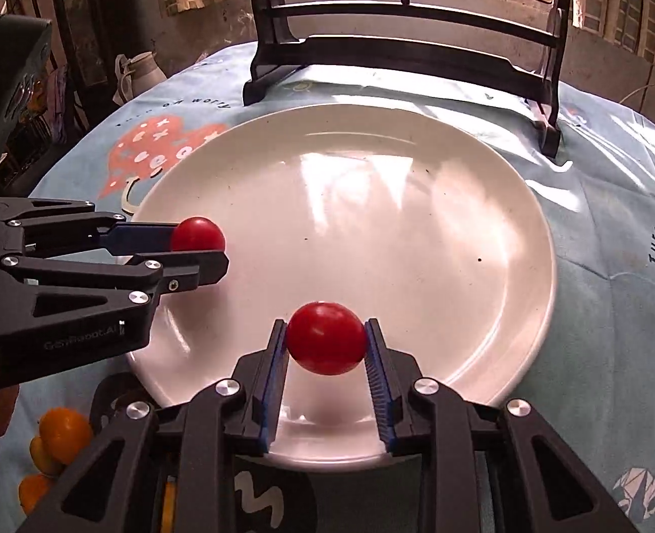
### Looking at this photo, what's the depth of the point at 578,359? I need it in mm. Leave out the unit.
122

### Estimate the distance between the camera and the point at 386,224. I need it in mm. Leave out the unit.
189

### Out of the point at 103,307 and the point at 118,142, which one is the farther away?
point at 118,142

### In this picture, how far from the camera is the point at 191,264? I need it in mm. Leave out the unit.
136

